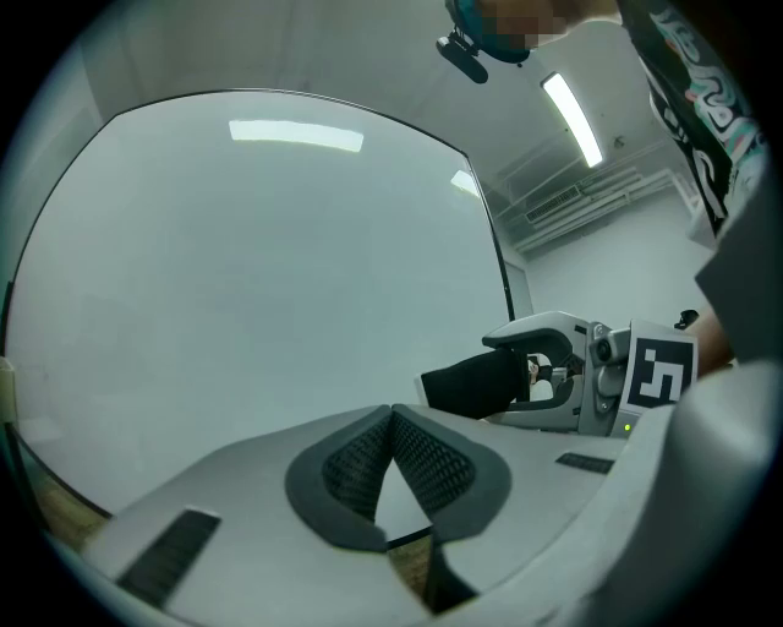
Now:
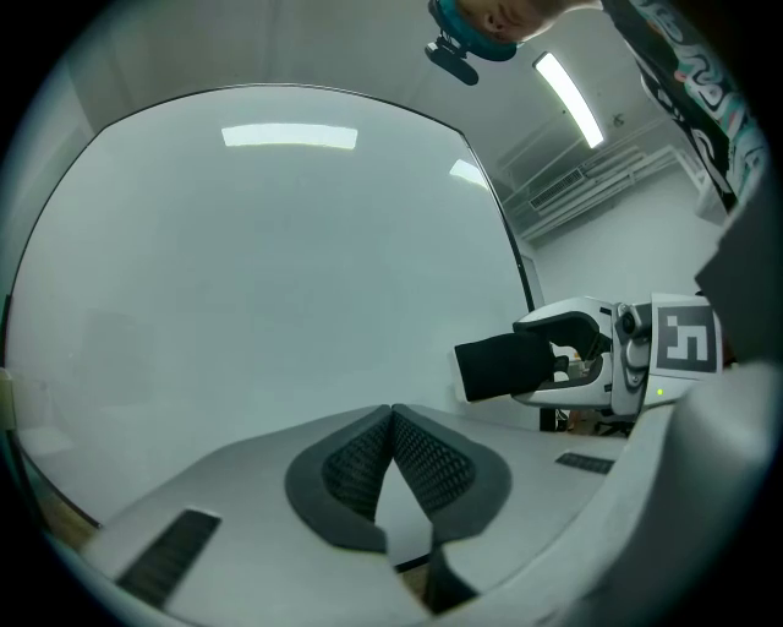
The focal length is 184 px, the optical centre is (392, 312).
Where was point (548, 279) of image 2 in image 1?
[538, 291]
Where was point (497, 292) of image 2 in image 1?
[483, 312]
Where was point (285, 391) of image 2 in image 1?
[313, 389]
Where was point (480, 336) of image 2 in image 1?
[466, 349]
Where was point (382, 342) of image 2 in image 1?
[389, 352]
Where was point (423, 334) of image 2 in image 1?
[421, 347]
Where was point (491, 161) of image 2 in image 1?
[490, 173]
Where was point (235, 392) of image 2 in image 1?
[271, 390]
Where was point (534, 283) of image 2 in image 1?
[520, 295]
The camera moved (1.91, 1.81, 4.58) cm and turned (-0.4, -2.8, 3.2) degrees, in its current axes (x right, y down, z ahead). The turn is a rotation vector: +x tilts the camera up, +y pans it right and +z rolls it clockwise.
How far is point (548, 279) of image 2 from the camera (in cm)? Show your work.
Match in image 1: (538, 291)
Lens distortion: too large to triangulate
Depth: about 255.0 cm
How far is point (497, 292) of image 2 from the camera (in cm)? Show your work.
Match in image 1: (483, 312)
Lens distortion: too large to triangulate
Depth: about 24.9 cm
